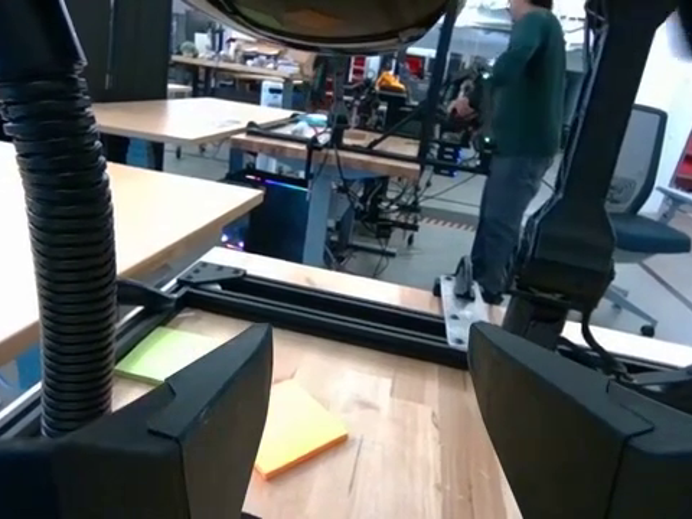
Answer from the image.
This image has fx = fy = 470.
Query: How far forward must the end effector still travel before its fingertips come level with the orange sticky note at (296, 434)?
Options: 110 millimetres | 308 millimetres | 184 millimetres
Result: 184 millimetres
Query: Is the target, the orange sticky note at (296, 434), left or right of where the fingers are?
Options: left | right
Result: left
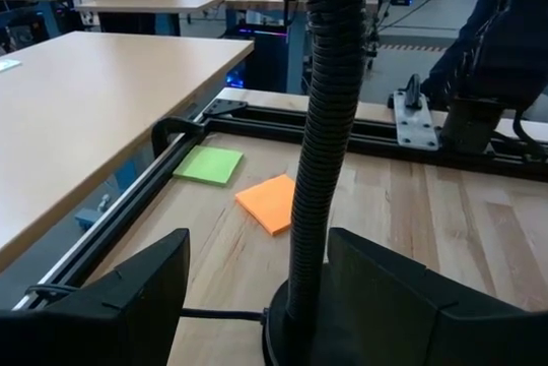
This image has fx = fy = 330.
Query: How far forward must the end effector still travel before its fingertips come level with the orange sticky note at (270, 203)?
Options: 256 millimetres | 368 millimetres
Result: 256 millimetres
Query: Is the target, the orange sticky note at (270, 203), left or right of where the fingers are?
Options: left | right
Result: right
